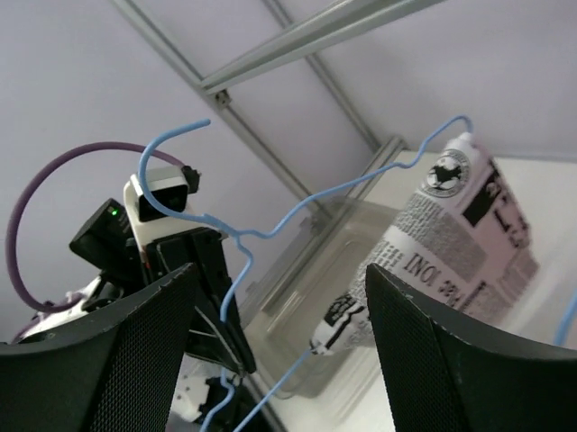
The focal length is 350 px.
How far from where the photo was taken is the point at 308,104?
3.128 ft

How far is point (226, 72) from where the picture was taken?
0.58m

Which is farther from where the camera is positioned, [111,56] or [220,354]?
[111,56]

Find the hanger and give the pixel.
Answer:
(248, 259)

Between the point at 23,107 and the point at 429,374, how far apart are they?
0.83m

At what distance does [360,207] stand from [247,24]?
0.51m

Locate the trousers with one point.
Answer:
[455,238]

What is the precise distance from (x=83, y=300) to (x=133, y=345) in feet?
1.37

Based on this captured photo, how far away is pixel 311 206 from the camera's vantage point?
3.014ft

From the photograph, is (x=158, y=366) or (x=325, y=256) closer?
(x=158, y=366)

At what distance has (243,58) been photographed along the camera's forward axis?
1.691 feet

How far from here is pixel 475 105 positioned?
70.6cm

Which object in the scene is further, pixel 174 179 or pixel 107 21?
pixel 107 21

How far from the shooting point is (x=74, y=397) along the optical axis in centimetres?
6.3

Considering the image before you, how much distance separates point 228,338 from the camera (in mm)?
262

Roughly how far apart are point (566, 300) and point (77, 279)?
919mm

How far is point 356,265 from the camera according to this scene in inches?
32.16

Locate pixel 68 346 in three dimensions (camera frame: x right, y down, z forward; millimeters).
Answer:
(-41, 24, 65)

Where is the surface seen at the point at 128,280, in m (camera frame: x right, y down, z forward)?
(-0.173, 0.066, 0.380)
